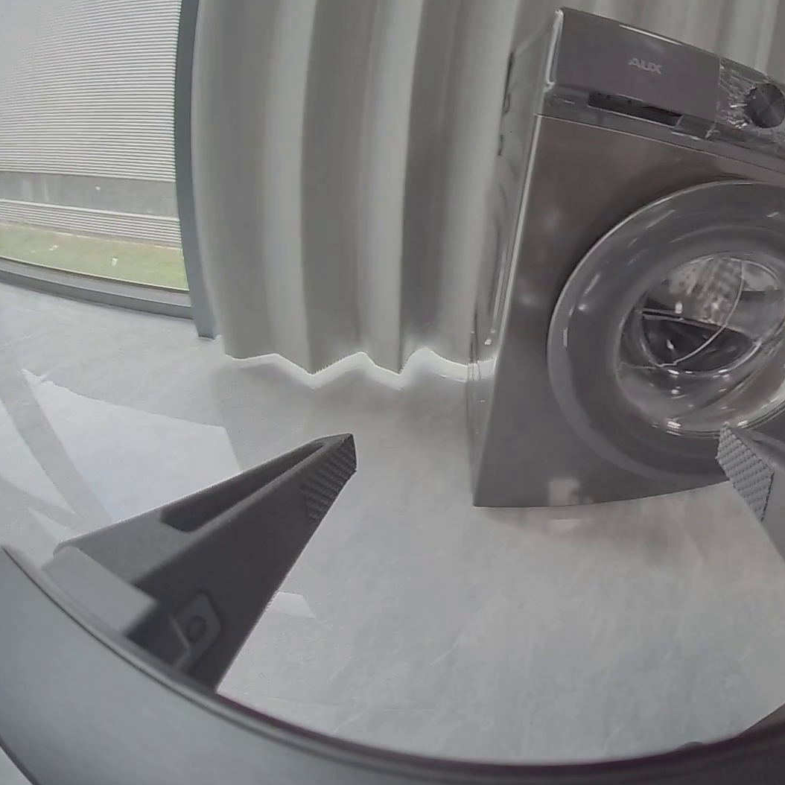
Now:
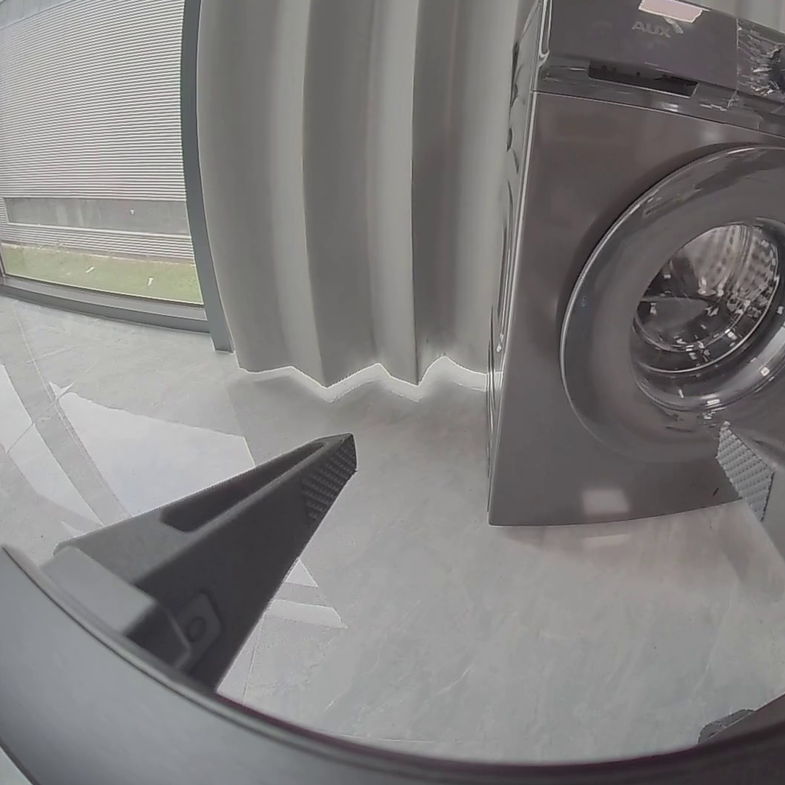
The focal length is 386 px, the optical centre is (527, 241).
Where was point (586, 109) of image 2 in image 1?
[583, 134]
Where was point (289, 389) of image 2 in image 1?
[274, 376]
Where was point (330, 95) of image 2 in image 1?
[328, 92]
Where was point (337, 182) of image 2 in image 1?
[331, 177]
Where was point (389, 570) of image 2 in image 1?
[380, 550]
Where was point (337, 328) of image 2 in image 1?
[323, 318]
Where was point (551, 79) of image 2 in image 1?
[554, 105]
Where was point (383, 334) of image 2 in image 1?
[369, 324]
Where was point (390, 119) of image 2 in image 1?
[386, 119]
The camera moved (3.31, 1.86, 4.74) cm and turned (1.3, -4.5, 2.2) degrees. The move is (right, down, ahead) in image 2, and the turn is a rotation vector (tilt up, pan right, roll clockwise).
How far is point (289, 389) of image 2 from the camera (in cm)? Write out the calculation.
Same point in image 1: (274, 376)
Lens distortion: too large to triangulate
Depth ≈ 84.1 cm
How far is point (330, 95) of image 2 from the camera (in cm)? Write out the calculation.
Same point in image 1: (328, 92)
Lens distortion: too large to triangulate
Depth ≈ 67.6 cm
